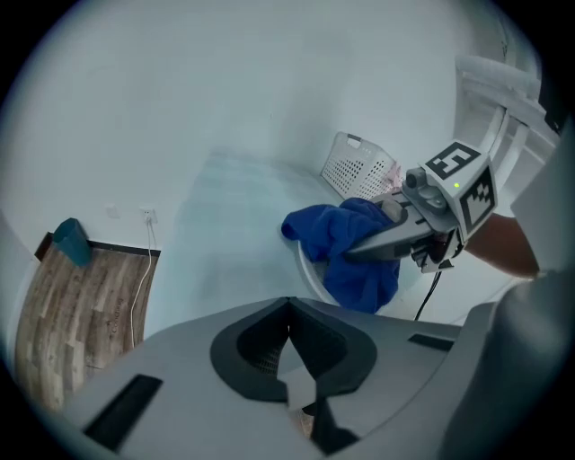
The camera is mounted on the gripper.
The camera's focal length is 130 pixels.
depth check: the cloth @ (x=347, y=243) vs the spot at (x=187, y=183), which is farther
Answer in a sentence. The spot at (x=187, y=183), it's more distant.
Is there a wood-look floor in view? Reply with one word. Yes
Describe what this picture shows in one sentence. A wrist-camera view shows a gripper in the foreground and another gripper with black-and-white square markers by a dark blue cloth on a pale table, with a white basket behind and a teal bin on a wooden floor to the left.
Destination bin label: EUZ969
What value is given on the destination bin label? The destination bin label is EUZ969.
